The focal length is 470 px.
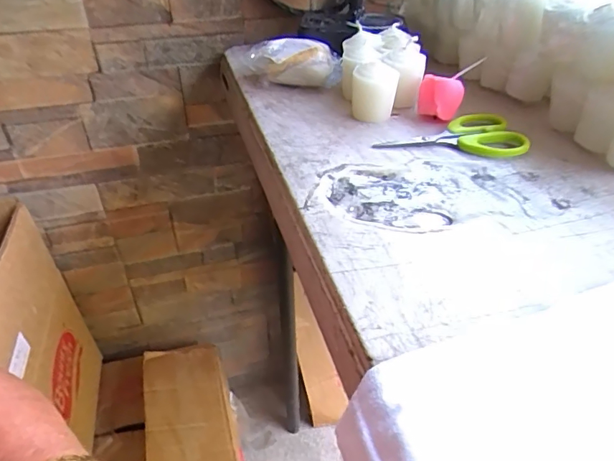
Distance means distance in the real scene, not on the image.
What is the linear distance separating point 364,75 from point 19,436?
34.1 centimetres

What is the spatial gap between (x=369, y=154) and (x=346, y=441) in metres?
0.22

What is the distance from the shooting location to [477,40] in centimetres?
47.0

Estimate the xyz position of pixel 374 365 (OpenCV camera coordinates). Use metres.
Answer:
(0.030, 0.061, 0.209)

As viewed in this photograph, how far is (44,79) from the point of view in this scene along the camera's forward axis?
0.58 meters

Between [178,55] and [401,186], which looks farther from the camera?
[178,55]

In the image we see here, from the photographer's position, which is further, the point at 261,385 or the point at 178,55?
the point at 261,385

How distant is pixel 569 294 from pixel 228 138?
552 millimetres

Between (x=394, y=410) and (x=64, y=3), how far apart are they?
58.8 centimetres

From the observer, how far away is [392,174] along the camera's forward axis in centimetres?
34.1

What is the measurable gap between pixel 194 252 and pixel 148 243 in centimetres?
7.7

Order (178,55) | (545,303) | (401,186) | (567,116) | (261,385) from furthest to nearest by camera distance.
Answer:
(261,385) > (178,55) > (567,116) > (401,186) > (545,303)

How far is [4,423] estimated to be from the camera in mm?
231

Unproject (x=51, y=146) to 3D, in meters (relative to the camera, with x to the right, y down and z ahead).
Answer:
(-0.346, -0.114, 0.631)

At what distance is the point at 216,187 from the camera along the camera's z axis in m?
0.74

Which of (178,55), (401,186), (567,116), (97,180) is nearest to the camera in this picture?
(401,186)

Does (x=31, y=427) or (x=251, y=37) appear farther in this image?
(x=251, y=37)

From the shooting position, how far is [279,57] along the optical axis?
18.29 inches

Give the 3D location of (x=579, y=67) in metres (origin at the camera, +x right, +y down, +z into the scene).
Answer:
(0.214, -0.128, 0.366)

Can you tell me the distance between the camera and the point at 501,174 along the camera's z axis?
34.2cm

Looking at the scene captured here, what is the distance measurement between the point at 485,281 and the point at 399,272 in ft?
0.15

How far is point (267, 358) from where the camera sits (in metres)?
1.04

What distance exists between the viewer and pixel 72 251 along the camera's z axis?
28.67 inches
